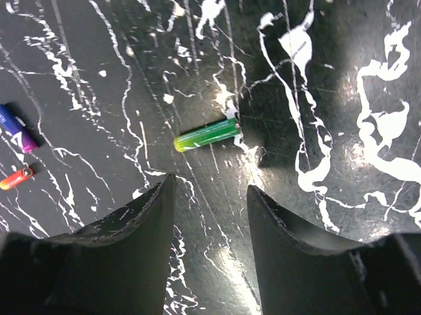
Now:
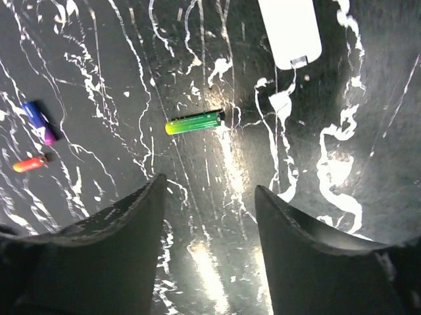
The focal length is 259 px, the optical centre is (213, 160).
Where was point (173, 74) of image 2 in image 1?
[153, 34]
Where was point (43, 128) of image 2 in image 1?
[20, 133]
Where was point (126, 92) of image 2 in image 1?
[102, 71]
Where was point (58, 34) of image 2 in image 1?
[12, 13]
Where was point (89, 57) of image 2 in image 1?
[52, 35]
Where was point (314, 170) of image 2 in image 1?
[353, 130]
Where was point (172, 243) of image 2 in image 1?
[184, 251]
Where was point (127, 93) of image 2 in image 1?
[103, 72]
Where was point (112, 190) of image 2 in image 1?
[108, 196]
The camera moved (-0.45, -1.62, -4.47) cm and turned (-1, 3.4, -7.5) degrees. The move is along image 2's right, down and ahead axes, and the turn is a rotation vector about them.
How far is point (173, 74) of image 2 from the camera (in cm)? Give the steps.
Match in image 1: (153, 34)
Lens distortion: small
Corrected for the turn = (153, 34) rotated by (1, -3.4, 7.5) degrees = (154, 19)
Shift in y = 19 − 74 = -55 px
Pixels from centre = 19 − 160 = -141 px
Depth = (focal length × move down − pixels from centre × move ahead) / shift = (259 × (-1.62) − (-141) × (-4.47)) / (-55) = (-419.58 − 630.27) / (-55) = -1049.85 / (-55) = 19.1 cm
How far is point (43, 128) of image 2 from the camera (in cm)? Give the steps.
Match in image 1: (20, 133)
Lens distortion: small
Corrected for the turn = (20, 133) rotated by (1, -3.4, 7.5) degrees = (0, 100)
Shift in x = 0 − 43 = -43 px
Pixels from centre = 0 − 213 = -213 px
Depth = (focal length × move right − pixels from centre × move ahead) / shift = (259 × (-0.45) − (-213) × (-4.47)) / (-43) = (-116.55 − 952.11) / (-43) = -1068.66 / (-43) = 24.9 cm
